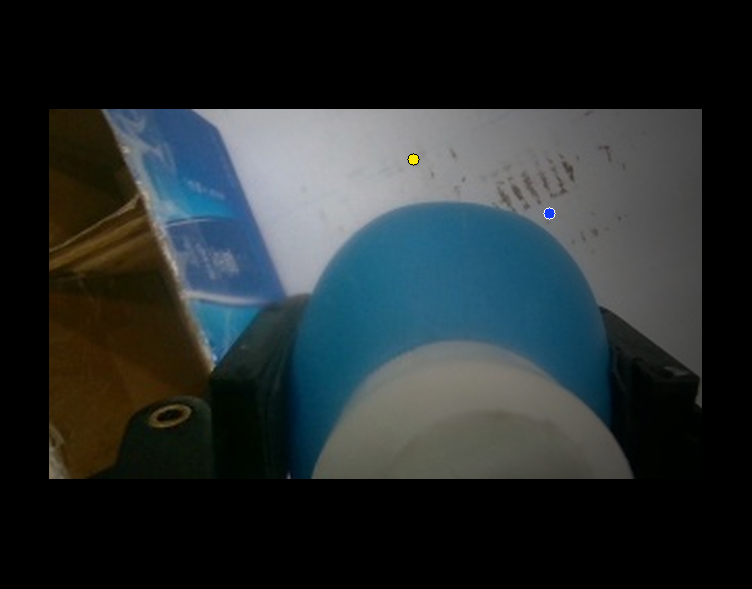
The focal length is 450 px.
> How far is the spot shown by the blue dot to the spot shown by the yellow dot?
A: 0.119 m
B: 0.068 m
A: 0.119 m
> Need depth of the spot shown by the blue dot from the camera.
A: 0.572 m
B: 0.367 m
B: 0.367 m
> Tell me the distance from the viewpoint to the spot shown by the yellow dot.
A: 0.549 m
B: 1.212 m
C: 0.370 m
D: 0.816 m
C: 0.370 m
